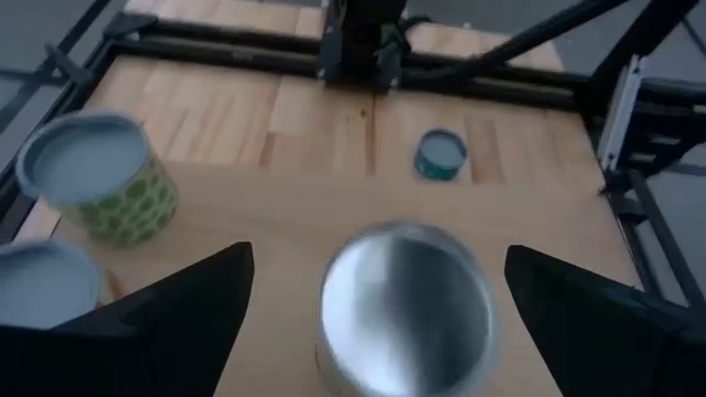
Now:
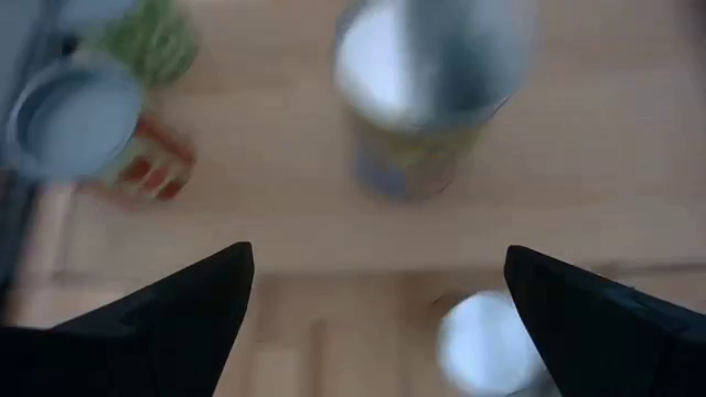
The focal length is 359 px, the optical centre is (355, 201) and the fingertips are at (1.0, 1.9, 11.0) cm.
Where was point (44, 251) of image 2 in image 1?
out of view
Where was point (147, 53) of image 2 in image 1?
[124, 217]
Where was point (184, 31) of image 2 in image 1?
[168, 194]
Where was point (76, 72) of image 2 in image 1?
[38, 246]
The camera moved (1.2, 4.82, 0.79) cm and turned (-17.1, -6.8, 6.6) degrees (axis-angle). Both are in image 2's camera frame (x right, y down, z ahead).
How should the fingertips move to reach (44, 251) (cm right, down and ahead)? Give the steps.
Match in image 1: out of view, so can't triangulate
Depth ≈ 19.9 cm
Right of the camera ≈ -17.5 cm
Down from the camera ≈ 2.8 cm
Offset = (right, down, depth) - fingertips = (-17.5, 2.8, 19.9) - (1.0, 1.9, 11.0) = (-18.5, 0.9, 8.9) cm
Is that point where the fingertips would close? no
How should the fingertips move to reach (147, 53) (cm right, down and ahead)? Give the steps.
Match in image 1: (124, 217)
Lens distortion: small
Without the rotation = (124, 217) rotated by (17.1, 6.8, -6.6) degrees = (174, 134)
Shift in y = 134 - 53 = 81 px
Pixels from centre = 134 - 201 = -67 px
Depth = (focal length * move down - pixels from centre * move ahead) / shift = (359 * 4.82 - (-67) * 0.79) / 81 = (1730.38 - (-52.93)) / 81 = 1783.31 / 81 = 22.0 cm
Right of the camera ≈ -13.0 cm
Down from the camera ≈ -9.2 cm
Offset = (right, down, depth) - fingertips = (-13.0, -9.2, 22.0) - (1.0, 1.9, 11.0) = (-14.0, -11.1, 11.0) cm
Is that point where the fingertips would close? no
